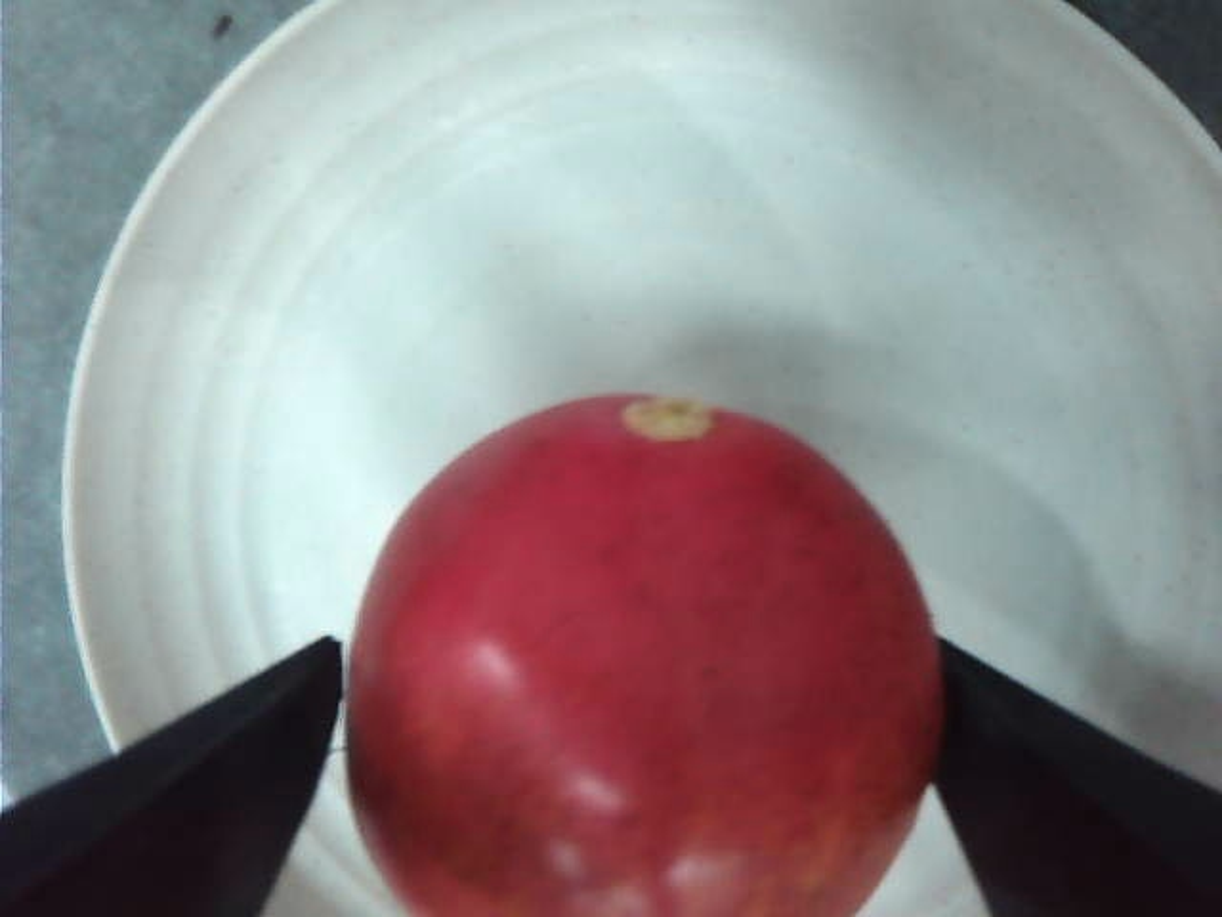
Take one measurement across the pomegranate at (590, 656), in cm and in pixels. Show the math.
Actual size ≈ 6.5 cm
Endpoints: (352, 656), (938, 656)
Size in the image = 938 − 352 = 586 px
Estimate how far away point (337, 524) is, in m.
0.162
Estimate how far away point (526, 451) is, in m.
0.097
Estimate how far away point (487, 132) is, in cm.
15.0
